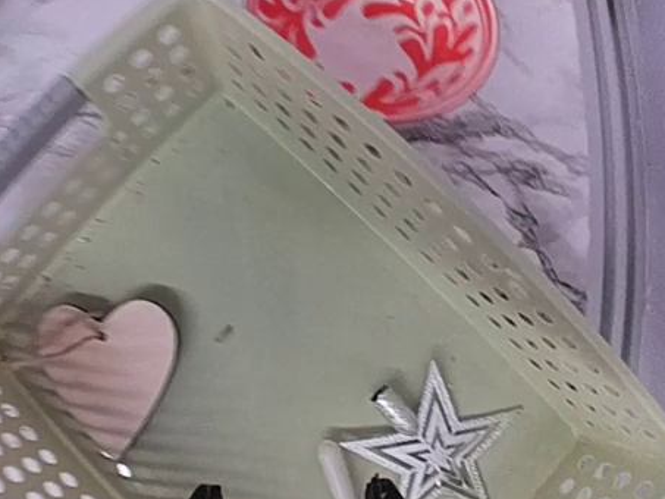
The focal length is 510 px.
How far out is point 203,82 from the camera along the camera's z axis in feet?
0.755

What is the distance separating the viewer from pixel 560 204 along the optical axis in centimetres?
26.0

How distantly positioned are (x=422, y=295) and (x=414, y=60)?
0.119 meters

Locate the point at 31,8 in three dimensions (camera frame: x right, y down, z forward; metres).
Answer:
(-0.188, -0.155, 0.256)

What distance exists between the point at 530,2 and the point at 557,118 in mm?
81

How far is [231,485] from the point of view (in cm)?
22.4

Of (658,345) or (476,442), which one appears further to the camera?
(658,345)

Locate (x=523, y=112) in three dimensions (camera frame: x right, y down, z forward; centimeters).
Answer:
(10.9, -7.7, 26.6)

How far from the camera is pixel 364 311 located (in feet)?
0.793

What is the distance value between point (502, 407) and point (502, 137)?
0.142 m

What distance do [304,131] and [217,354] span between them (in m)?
0.111

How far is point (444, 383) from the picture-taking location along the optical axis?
239 millimetres

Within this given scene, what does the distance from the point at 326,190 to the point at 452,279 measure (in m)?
0.075

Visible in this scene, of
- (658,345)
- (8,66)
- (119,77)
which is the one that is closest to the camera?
(119,77)

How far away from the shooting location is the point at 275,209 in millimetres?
246

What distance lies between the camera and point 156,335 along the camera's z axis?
223mm

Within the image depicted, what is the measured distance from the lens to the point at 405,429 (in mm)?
229

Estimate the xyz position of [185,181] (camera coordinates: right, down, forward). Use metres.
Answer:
(-0.073, -0.034, 0.245)

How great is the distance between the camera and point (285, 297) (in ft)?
0.787

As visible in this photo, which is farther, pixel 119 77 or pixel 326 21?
pixel 326 21

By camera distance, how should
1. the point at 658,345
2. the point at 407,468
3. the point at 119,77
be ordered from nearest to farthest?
1. the point at 119,77
2. the point at 407,468
3. the point at 658,345

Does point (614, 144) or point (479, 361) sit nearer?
point (479, 361)

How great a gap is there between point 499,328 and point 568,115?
0.137 meters
